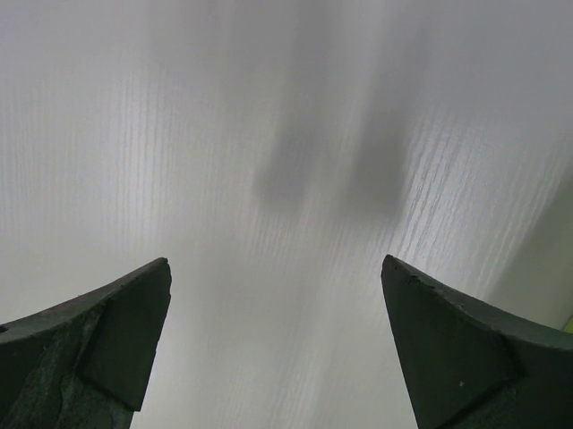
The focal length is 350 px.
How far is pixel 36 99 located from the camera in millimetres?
226

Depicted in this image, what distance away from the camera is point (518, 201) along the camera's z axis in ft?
0.623

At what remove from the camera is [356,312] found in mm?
228

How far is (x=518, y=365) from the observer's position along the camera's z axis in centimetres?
6.5

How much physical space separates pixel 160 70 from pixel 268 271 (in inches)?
5.49

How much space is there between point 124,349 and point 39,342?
1.53 inches

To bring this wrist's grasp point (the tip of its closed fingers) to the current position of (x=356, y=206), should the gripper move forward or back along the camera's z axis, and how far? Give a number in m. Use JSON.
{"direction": "forward", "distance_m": 0.059}

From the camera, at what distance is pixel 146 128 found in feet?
0.714

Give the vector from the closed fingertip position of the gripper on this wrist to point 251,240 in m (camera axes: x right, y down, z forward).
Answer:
(-0.019, -0.005, 0.078)

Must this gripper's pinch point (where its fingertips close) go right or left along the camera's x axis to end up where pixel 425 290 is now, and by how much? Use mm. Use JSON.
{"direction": "right", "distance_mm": 46}

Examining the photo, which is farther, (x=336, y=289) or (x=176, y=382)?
(x=176, y=382)

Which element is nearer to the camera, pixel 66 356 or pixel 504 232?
pixel 66 356

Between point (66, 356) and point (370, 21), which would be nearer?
point (66, 356)

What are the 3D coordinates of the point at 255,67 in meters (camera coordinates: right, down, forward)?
(-0.017, -0.084, 0.195)

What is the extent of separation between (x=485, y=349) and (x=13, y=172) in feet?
0.976

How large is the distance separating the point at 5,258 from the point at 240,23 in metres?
0.251

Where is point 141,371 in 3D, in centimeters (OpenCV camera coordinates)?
(-4.8, 5.1, 11.5)

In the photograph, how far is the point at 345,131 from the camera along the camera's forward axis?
0.197 meters

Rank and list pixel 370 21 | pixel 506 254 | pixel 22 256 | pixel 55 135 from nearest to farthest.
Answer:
pixel 370 21 → pixel 506 254 → pixel 55 135 → pixel 22 256

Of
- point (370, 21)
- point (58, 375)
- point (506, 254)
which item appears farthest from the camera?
point (506, 254)

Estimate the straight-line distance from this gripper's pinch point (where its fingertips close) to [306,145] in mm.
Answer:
83

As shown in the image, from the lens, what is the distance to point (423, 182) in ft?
0.645

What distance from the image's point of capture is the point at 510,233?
195mm

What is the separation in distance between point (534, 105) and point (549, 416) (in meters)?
0.167

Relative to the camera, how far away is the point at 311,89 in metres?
0.193

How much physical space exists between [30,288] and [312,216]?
23.4 centimetres

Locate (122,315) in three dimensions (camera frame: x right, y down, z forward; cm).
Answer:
(-4.8, 2.9, 10.1)
